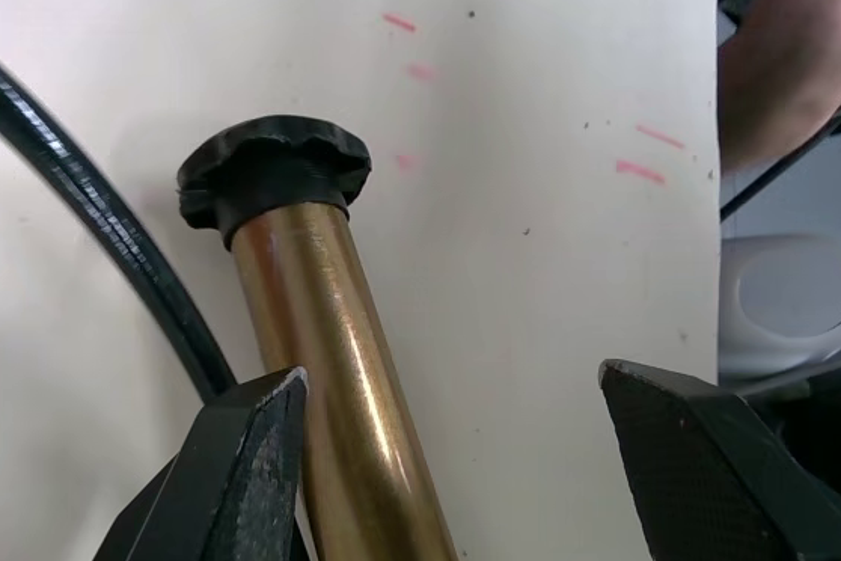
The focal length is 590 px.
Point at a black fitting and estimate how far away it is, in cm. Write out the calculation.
Pixel: (273, 162)
Endpoints: (180, 200), (367, 148)
Span in the image = sqrt((367 - 180)**2 + (200 - 148)**2) = 194 px
Actual span ~ 4.4 cm
Depth = focal length * actual span / span in the image = 590 * 4.4 / 194 = 13.4 cm
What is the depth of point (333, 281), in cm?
12.4
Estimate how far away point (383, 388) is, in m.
0.12
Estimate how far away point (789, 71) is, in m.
0.52
